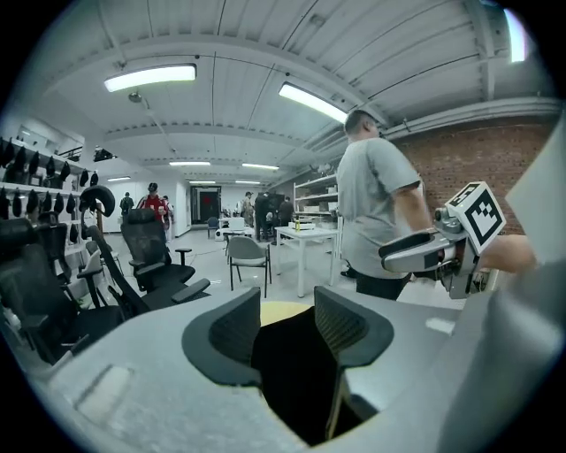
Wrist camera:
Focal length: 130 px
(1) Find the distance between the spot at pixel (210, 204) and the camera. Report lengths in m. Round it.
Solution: 5.1
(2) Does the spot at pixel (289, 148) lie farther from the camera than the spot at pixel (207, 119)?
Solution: yes
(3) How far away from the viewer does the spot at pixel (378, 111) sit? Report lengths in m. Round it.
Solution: 1.6
